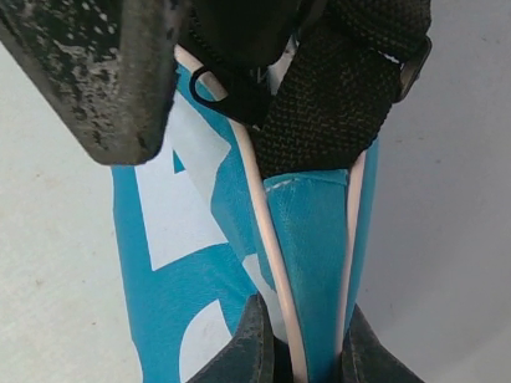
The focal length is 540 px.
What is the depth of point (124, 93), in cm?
7.1
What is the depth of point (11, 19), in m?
0.069
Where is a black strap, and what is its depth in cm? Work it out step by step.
Pixel: (363, 49)
Edge pixels: (301, 42), (407, 87)
Size in the image = √((407 − 301)² + (87 − 42)²) = 115 px
Physical size ≈ 2.2 cm
Distance from the camera = focal length × physical size / size in the image = 540 × 2.2 / 115 = 10.3 cm
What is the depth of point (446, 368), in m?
0.333
